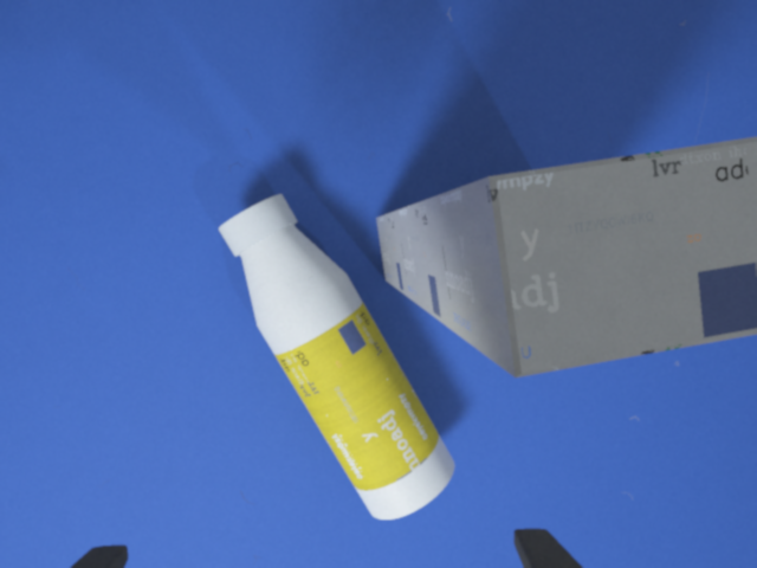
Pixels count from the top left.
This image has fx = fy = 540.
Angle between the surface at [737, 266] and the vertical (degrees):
90
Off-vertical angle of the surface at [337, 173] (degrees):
90
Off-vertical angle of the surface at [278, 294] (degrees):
66
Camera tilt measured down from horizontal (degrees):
83
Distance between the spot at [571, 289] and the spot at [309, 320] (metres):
0.15
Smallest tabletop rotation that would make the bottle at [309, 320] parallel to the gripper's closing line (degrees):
62
